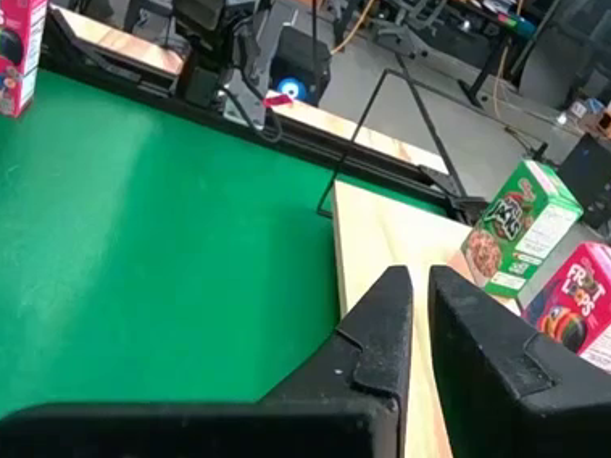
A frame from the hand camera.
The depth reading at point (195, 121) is 64.3 centimeters.
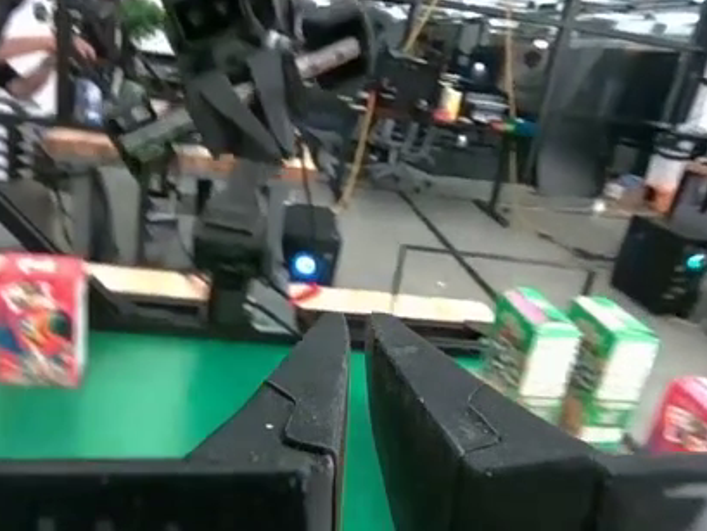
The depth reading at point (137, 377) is 57.5 centimeters.
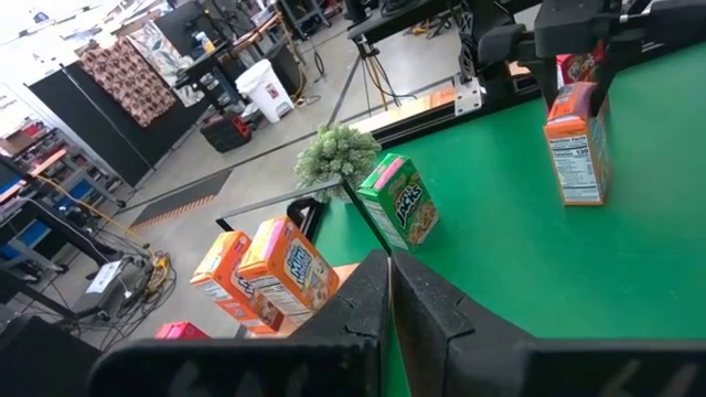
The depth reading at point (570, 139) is 36.3 centimeters.
